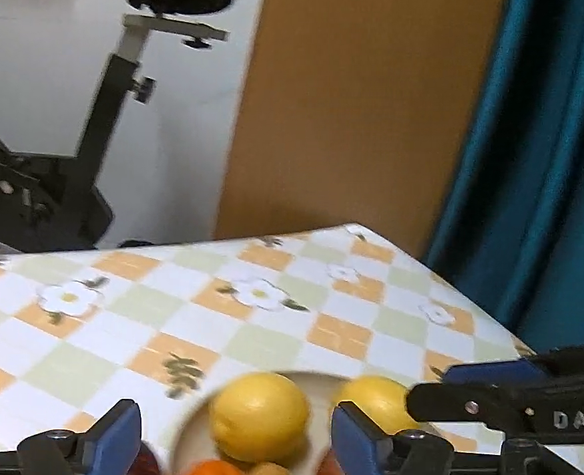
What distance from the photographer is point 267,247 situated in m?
0.59

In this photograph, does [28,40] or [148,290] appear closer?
[148,290]

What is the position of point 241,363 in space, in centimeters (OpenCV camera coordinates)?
(-3.9, 9.9, 38.4)

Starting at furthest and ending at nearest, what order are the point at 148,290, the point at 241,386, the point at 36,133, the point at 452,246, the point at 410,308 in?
the point at 36,133 > the point at 452,246 > the point at 410,308 > the point at 148,290 > the point at 241,386

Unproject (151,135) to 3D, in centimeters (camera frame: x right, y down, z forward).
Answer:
(-35.6, -26.8, 124.2)

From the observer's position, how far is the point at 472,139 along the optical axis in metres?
0.67

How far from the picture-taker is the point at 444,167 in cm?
69.7

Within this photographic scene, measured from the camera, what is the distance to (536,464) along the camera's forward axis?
0.08 meters

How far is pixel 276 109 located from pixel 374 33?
166 millimetres

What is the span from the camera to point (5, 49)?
3.587ft

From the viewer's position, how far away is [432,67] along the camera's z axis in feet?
2.08

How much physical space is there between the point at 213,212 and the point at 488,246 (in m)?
0.82

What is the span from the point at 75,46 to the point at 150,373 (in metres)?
1.06

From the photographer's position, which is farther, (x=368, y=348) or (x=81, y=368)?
(x=368, y=348)

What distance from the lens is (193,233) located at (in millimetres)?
1378

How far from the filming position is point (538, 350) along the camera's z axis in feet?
1.87

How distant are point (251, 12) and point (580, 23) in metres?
0.81

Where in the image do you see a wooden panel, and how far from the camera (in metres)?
(364,42), 0.614 metres
